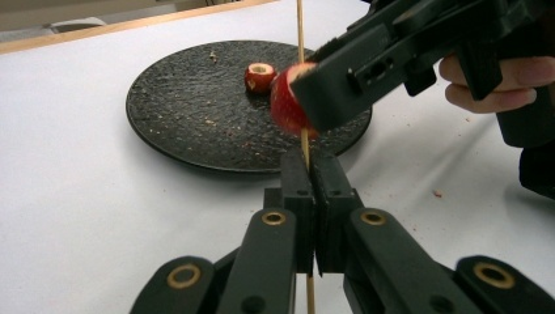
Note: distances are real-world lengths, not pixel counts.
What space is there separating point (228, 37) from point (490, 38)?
13.49 inches

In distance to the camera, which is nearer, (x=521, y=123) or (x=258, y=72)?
(x=521, y=123)

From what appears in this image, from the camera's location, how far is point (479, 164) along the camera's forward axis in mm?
230

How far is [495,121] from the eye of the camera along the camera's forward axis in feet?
0.91

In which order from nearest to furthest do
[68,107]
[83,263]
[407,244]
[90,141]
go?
1. [407,244]
2. [83,263]
3. [90,141]
4. [68,107]

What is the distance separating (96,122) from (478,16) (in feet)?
0.87

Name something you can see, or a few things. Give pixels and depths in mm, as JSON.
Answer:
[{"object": "black plate", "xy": [190, 111], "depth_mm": 239}]

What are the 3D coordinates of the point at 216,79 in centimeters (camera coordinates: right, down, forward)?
(-6.1, -7.8, 28.2)

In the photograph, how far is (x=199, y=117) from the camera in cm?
23.6

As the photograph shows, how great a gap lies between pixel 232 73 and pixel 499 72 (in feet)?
0.74

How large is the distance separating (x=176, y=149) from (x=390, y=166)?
16.1 centimetres

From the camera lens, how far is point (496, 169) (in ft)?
0.74

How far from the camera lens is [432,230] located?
0.598 ft

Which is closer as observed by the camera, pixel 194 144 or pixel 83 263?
pixel 83 263

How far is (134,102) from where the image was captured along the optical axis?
0.738 ft

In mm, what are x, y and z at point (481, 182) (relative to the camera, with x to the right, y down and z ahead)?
(156, 19, 216)

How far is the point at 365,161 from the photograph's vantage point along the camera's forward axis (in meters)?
0.23

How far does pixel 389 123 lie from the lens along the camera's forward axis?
0.870ft
